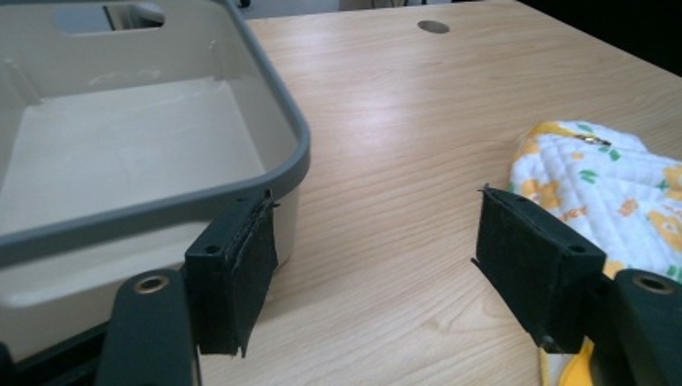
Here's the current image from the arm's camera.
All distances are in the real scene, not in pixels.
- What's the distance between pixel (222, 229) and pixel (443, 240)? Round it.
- 20 centimetres.
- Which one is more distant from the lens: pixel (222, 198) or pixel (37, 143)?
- Pixel (37, 143).
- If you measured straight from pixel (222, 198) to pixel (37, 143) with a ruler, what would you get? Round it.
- 25 centimetres.
